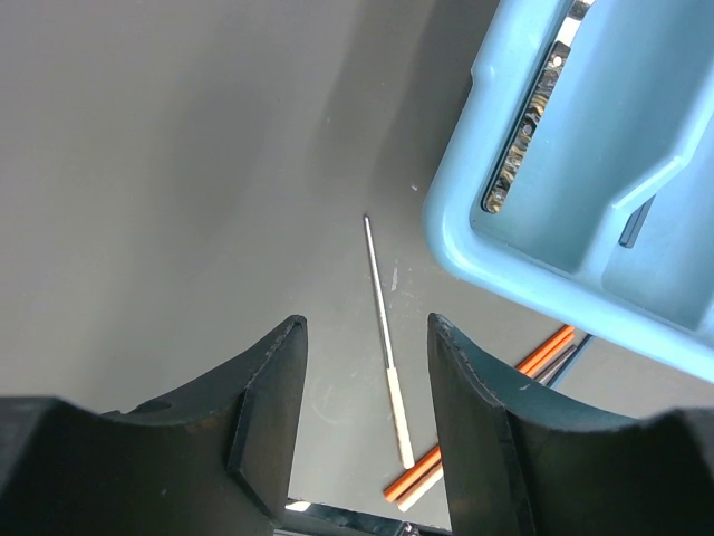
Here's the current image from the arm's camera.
Query: Teleop check — nudging the hand 2.4 cm forward, would it still be short of the beige handle @ [397, 404]?
(A) Yes (B) No
Result: (A)
Query: What is the lateral distance, with direction, from the gripper tips to the beige handle @ [397, 404]?
(A) 2.3 cm left (B) 2.3 cm right
Result: (B)
